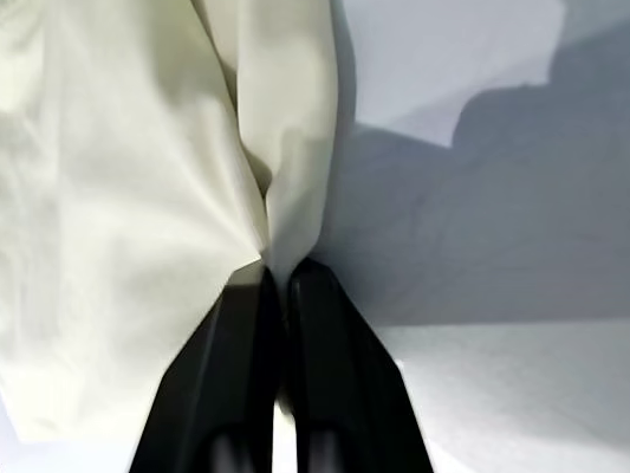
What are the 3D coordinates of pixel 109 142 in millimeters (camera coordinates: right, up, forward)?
(-63, 29, 111)

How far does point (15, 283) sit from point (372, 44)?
21.4 cm

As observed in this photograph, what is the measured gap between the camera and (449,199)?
7.5 centimetres

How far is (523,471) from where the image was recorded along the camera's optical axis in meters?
0.076

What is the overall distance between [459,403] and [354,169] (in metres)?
0.059

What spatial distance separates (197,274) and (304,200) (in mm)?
42

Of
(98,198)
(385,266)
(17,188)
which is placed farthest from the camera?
(17,188)

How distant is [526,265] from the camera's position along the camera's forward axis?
70mm

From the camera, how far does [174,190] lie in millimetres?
100

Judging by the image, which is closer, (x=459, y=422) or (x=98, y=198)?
(x=459, y=422)

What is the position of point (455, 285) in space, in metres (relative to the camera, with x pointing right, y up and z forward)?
(0.030, -0.011, 0.077)

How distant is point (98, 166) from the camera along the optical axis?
11.6cm

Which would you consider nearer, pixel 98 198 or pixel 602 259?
pixel 602 259

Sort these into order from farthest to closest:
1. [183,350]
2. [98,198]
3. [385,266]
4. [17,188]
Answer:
1. [17,188]
2. [98,198]
3. [385,266]
4. [183,350]

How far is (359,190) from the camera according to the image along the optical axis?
0.084m

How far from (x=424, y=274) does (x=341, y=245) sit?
2.1cm

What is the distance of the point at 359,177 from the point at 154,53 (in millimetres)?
61

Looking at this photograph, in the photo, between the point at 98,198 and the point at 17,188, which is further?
the point at 17,188

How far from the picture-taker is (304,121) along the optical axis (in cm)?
8.0

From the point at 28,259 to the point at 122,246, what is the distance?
0.316 ft

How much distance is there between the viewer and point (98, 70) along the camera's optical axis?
0.104 m

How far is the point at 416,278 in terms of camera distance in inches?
3.19

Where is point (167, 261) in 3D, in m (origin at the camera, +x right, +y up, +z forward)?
(-0.045, -0.008, 0.108)
